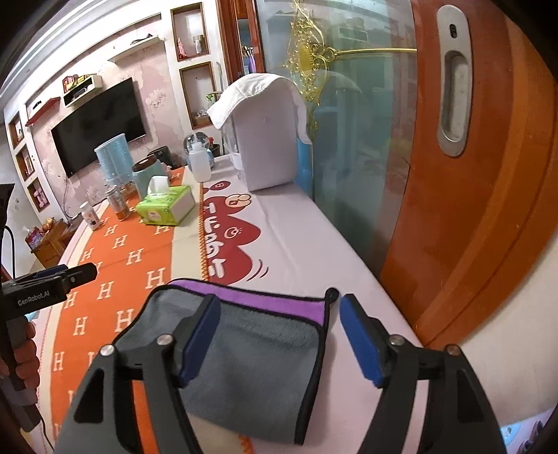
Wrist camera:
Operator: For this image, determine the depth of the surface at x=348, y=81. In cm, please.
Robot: 27.1 centimetres.
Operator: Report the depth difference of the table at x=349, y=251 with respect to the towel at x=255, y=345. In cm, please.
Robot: 11.8 centimetres.
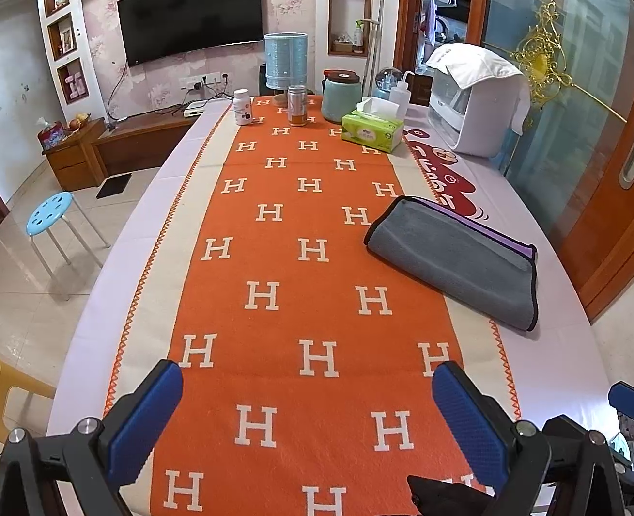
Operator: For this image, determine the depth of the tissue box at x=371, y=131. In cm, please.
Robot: 65.4 centimetres.
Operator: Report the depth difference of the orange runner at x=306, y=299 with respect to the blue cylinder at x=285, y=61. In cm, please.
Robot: -36.0 centimetres.
